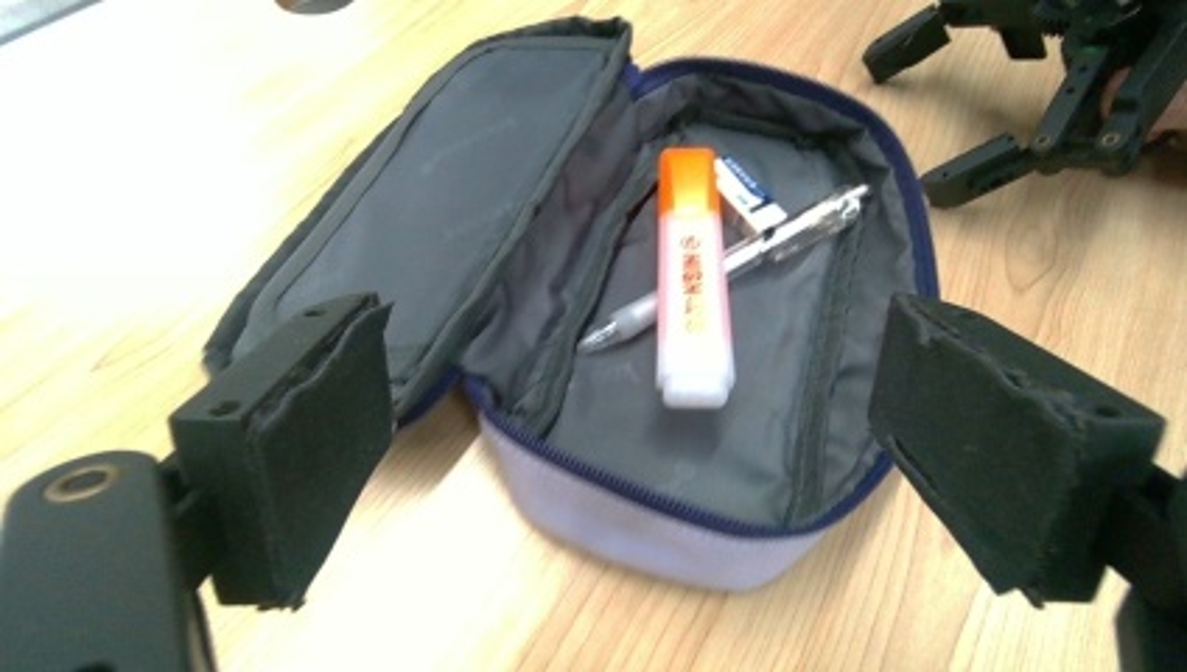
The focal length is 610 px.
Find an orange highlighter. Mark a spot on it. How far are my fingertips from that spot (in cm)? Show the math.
Where the fingertips would meet: pixel (647, 347), depth ≈ 11.2 cm
Orange highlighter: pixel (695, 357), depth ≈ 19.8 cm
Forward = object depth − fingertip depth = 19.8 − 11.2 = 8.6 cm
Right of the fingertips ≈ 2.3 cm
Down from the fingertips ≈ 0.5 cm
Straight-line distance = √(forward² + right² + down²) = √(8.6² + 2.3² + 0.5²) = 8.9 cm
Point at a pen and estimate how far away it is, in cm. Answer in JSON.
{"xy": [830, 217], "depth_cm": 25.5}
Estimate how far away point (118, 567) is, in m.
0.055
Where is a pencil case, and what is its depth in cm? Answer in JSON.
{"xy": [482, 219], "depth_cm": 22.4}
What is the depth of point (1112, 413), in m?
0.067
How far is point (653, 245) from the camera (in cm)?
25.9
